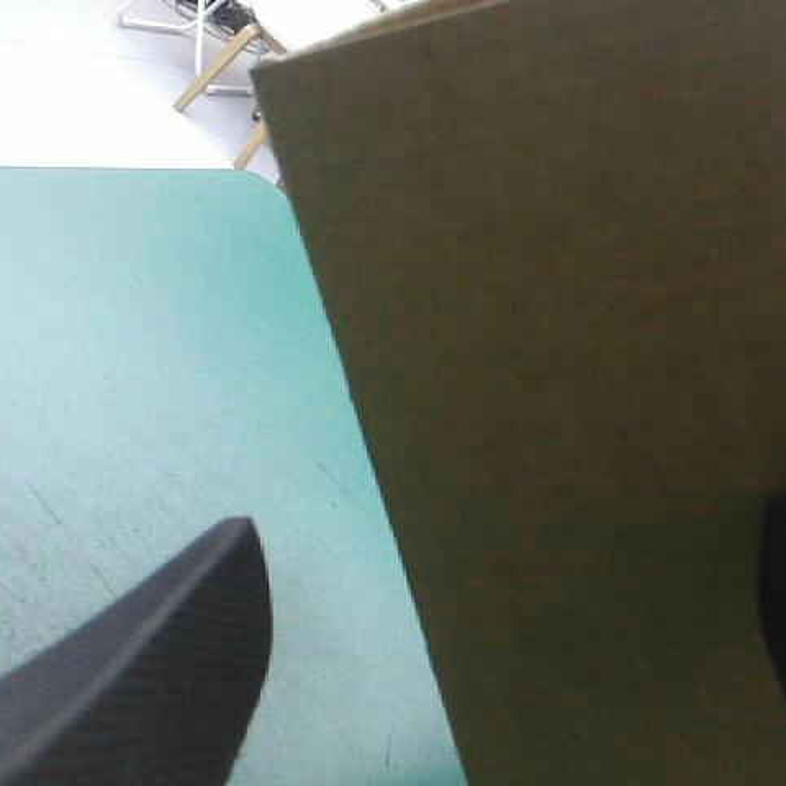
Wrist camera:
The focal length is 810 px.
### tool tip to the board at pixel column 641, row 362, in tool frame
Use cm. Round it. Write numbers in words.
Right: two centimetres, up: three centimetres and forward: one centimetre

